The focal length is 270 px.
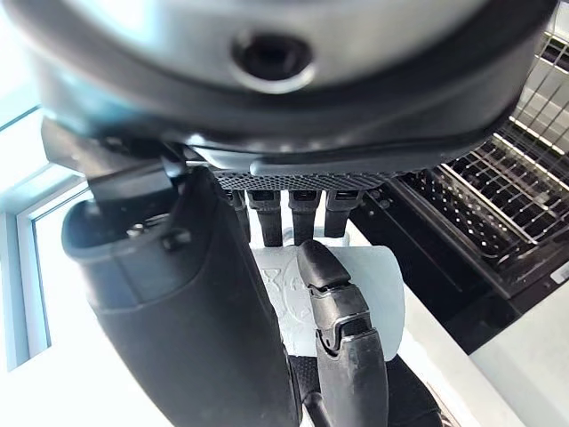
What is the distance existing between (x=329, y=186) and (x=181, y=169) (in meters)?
0.06

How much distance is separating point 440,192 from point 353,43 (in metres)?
0.49

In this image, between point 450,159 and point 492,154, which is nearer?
point 450,159

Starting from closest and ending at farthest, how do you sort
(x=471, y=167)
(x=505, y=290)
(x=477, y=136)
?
(x=477, y=136)
(x=505, y=290)
(x=471, y=167)

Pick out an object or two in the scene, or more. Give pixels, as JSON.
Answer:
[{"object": "cup", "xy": [378, 285]}]

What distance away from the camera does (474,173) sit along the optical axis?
0.47m

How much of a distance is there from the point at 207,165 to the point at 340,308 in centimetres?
7.5

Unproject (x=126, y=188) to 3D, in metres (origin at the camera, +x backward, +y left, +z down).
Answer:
(-0.055, 0.032, -0.007)

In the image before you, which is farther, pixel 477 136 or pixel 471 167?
pixel 471 167

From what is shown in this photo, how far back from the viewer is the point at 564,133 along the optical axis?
43.5 cm

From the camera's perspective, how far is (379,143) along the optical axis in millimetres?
57

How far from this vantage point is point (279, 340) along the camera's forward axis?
3.42 inches

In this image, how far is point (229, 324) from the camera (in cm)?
6.7

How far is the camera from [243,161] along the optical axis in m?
0.06

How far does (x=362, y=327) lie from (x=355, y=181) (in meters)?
0.06

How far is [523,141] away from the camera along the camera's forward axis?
461mm

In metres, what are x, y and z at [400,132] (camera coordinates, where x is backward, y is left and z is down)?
(-0.055, -0.024, -0.019)

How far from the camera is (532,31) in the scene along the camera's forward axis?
0.04m
